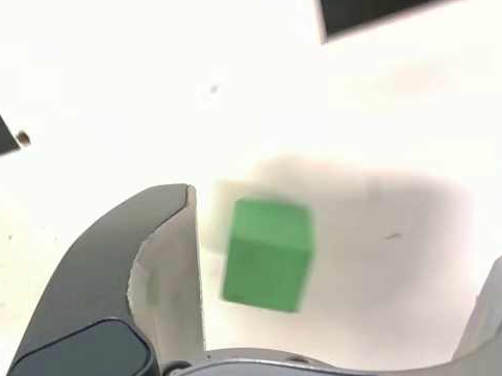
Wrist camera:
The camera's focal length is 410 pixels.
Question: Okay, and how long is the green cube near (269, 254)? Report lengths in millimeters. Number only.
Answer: 56

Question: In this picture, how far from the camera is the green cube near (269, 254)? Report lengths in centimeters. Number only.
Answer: 19.2

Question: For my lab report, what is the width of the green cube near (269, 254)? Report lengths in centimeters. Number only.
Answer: 3.9

